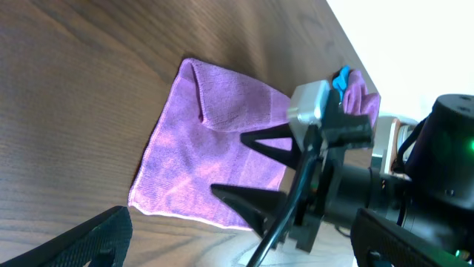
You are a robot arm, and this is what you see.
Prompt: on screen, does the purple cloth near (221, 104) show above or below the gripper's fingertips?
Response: Above

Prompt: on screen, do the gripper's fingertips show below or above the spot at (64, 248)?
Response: Above

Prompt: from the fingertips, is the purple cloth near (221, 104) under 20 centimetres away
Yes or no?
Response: No

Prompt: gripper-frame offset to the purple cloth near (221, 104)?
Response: 2.5 centimetres left, 4.1 centimetres down, 25.3 centimetres forward

